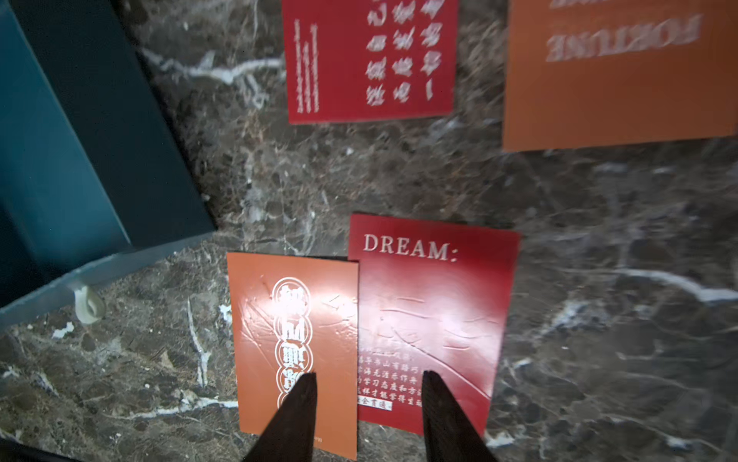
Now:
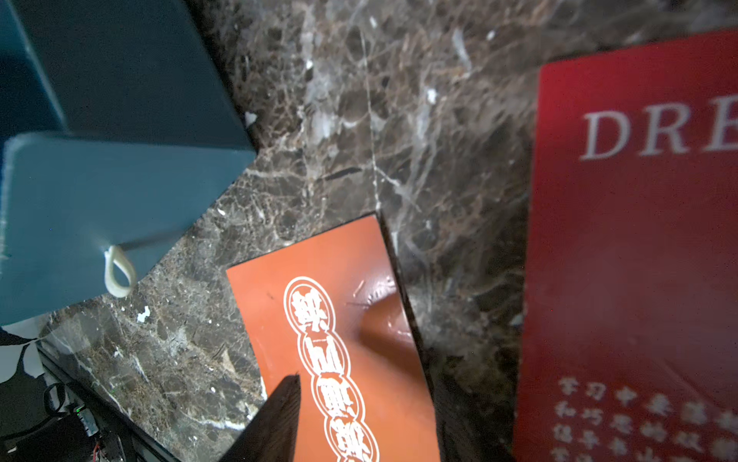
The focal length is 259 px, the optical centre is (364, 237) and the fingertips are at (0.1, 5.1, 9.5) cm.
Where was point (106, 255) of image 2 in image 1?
[77, 292]
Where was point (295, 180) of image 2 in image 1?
[236, 240]
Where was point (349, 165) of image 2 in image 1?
[271, 237]
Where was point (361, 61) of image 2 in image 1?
[279, 189]
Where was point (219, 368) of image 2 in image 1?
[157, 366]
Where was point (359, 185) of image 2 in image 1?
[276, 248]
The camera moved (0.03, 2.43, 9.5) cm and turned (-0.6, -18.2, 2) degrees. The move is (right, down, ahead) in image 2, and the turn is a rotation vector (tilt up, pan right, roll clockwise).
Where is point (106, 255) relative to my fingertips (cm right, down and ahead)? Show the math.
In image 1: (77, 292)
Lens distortion: small
Corrected for the turn = (77, 292) rotated by (0.6, 18.2, -2) degrees = (218, 283)
Disparity in x = 218 - 106 = 112 px
Pixels from centre = 218 - 364 = -146 px
Depth = (focal length × move right - pixels from centre × move ahead) / disparity = (259 × 0.03 - (-146) × 9.5) / 112 = (7.77 - (-1387)) / 112 = 1394.77 / 112 = 12.5 cm
Right of the camera = (x - centre x) × depth / focal length = (106 - 364) × 12.5 / 259 = -12.5 cm
Down from the camera = (y - centre y) × depth / focal length = (255 - 237) × 12.5 / 259 = 0.9 cm
From the fingertips = (right, down, depth) - fingertips = (-12.5, 0.9, 12.5) - (0.1, 5.1, 9.5) = (-12.6, -4.2, 3.0) cm
If I closed now, would that point be between the fingertips? no
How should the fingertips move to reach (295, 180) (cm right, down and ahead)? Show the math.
In image 1: (236, 240)
Lens distortion: small, but non-square pixels can throw off triangulation
Depth by eye ≈ 11.1 cm
Right of the camera ≈ -2.9 cm
Down from the camera ≈ -2.3 cm
From the fingertips = (right, down, depth) - fingertips = (-2.9, -2.3, 11.1) - (0.1, 5.1, 9.5) = (-3.0, -7.4, 1.6) cm
If I closed now, would that point be between the fingertips? no
